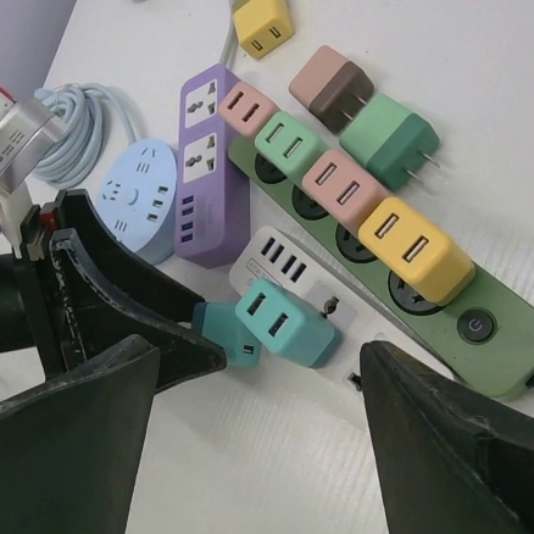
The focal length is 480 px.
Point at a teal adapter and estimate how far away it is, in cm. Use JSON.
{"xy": [294, 332], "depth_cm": 22.8}
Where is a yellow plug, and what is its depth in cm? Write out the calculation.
Location: (402, 238)
Edge pixels: (374, 212), (461, 290)
Span in pixels = sqrt((461 - 374)^2 + (290 - 212)^2) = 117 px
Real span ≈ 5.5 cm
Distance from the camera = focal length * real span / span in pixels = 480 * 5.5 / 117 = 22.6 cm
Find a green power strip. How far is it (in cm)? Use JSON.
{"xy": [494, 340], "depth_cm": 21.9}
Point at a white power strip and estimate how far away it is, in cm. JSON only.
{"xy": [274, 256], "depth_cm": 30.3}
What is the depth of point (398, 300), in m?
0.249
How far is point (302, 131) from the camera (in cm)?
25.0
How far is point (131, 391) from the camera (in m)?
0.125
